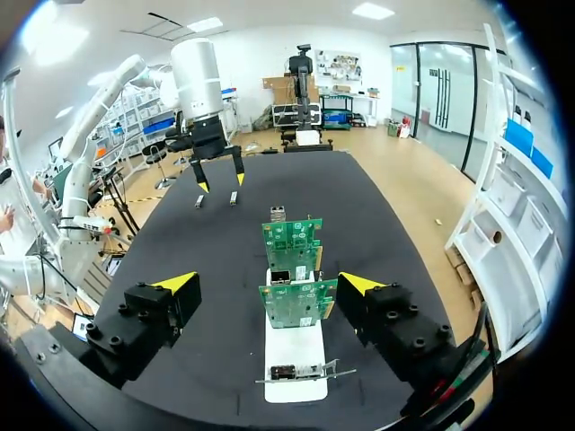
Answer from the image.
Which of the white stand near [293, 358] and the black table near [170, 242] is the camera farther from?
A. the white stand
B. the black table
B. the black table
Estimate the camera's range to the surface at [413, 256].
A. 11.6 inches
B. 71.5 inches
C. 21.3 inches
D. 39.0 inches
A. 11.6 inches
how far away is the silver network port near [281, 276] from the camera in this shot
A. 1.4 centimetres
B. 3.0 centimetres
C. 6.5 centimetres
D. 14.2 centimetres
D. 14.2 centimetres
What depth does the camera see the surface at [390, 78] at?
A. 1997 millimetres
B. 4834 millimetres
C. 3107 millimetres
C. 3107 millimetres
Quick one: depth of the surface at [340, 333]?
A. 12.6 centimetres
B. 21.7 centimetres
B. 21.7 centimetres
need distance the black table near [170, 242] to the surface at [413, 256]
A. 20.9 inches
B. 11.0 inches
A. 20.9 inches
